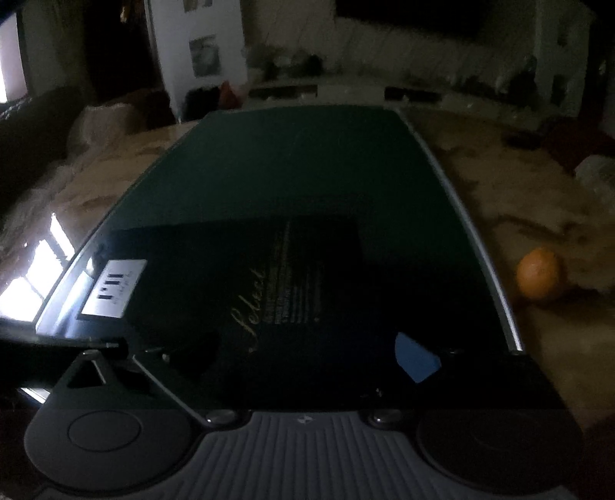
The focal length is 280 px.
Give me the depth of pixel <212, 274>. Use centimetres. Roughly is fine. Maybe 21 centimetres.
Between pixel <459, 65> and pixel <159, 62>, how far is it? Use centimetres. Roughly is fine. Just about 237 centimetres.
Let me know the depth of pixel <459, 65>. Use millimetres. It's about 1514 millimetres away.
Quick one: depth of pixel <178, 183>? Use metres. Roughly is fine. That's 0.45 metres.
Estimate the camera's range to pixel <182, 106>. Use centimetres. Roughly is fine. Somewhere near 179 centimetres.
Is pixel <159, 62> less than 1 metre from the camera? no
